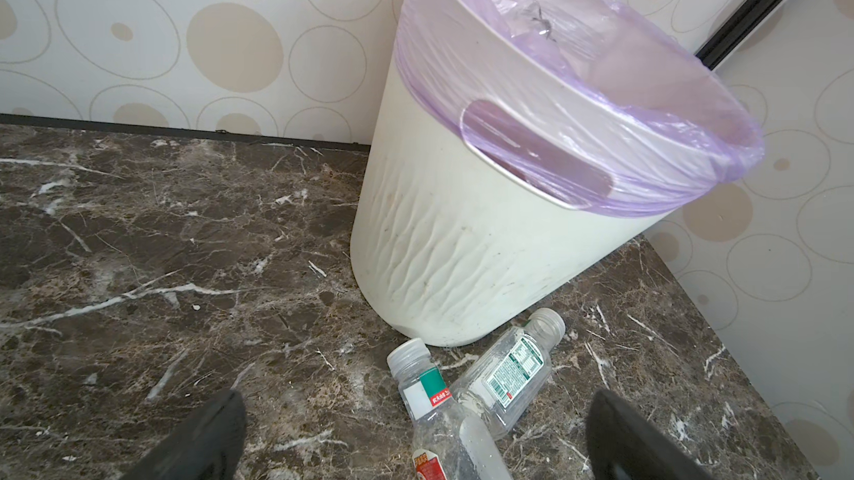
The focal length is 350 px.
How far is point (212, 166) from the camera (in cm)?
42.5
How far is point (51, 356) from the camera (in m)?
0.27
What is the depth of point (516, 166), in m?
0.19
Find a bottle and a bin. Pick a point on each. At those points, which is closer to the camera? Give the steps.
Bottle: at (465, 477), depth ≈ 26.7 cm
Bin: at (557, 125), depth ≈ 16.7 cm
Comparison: 16.7 < 26.7
Closer: bin
